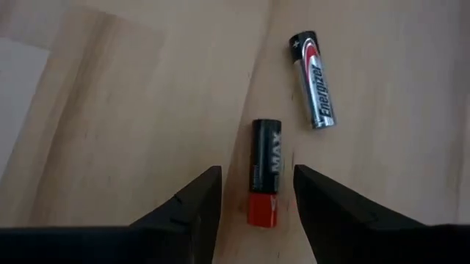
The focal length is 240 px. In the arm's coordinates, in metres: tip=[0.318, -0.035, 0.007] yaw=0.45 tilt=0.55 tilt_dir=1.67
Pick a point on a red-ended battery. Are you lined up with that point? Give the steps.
Red-ended battery: pixel (266, 161)
Spot straight below the gripper: (257, 175)
Gap right in the image ≈ 0.004 m
Gap up in the image ≈ 0.007 m
Image right, in the arm's axes = (cos(yaw), sin(yaw)) = (cos(0.45), sin(0.45)) = (0.900, 0.435)
Image up, in the arm's axes = (-sin(yaw), cos(yaw)) = (-0.435, 0.900)
Move = gap right · image right + gap up · image up = 0.004 · (0.900, 0.435) + 0.007 · (-0.435, 0.900) = (0.001, 0.008) m
Goal = tip + move = (0.318, -0.035) + (0.001, 0.008) = (0.319, -0.027) m
Distance to move = √(0.001² + 0.008²) = 0.008 m
Lined up (within 0.02 m)? 0.008 < 0.02, so yes
